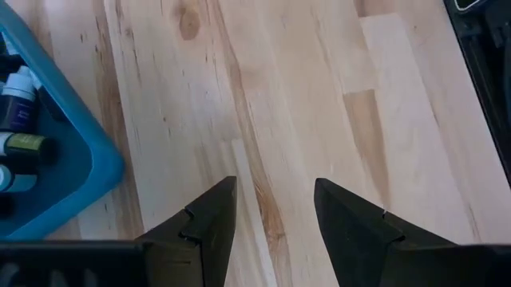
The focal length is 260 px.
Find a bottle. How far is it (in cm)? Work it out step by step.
Location: (30, 148)
Endpoints: (27, 162), (29, 134)
Apparent span = sqrt((29 - 27)^2 + (162 - 134)^2) = 28 px
Real span ≈ 2.0 cm
Depth = focal length * real span / apparent span = 260 * 2.0 / 28 = 18.6 cm
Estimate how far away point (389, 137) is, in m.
0.228
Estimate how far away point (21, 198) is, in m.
0.187
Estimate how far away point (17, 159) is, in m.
0.176
